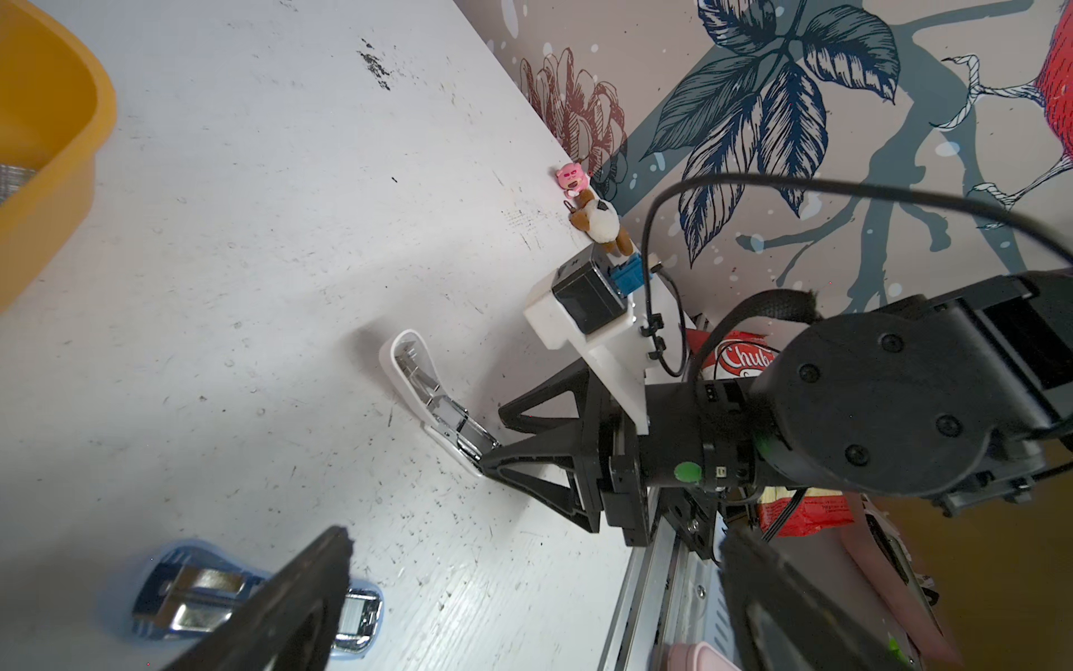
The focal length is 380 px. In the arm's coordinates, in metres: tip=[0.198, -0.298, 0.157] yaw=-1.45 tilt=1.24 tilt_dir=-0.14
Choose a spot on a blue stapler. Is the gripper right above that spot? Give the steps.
Blue stapler: at (191, 594)
Where the gripper would land: (358, 599)
Offset right in the image ≈ -0.062 m
Offset up in the image ≈ -0.004 m
Image right, in the arm's axes = (cos(yaw), sin(yaw)) = (cos(-1.45), sin(-1.45)) = (0.121, -0.993)
Image up, in the arm's axes = (-sin(yaw), cos(yaw)) = (0.993, 0.121)
Move = offset right × image right + offset up × image up = -0.062 × (0.121, -0.993) + (-0.004) × (0.993, 0.121) = (-0.011, 0.061) m
Target = tip + move = (0.198, -0.298) + (-0.011, 0.061) = (0.187, -0.237) m
Length of the move = √((-0.011)² + 0.061²) = 0.062 m
Lined up (within 0.02 m)? 0.062 ≥ 0.02, so no
